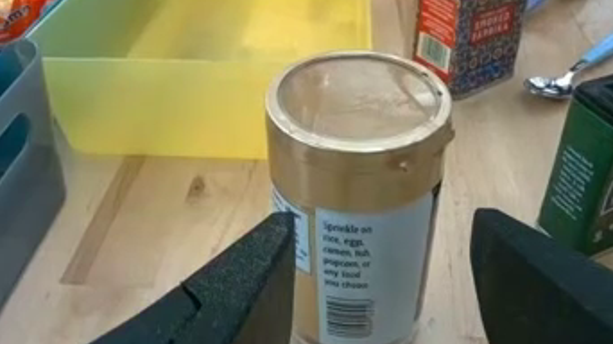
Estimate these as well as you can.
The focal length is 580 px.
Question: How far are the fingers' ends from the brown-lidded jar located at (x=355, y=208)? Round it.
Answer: Approx. 0.07 m.

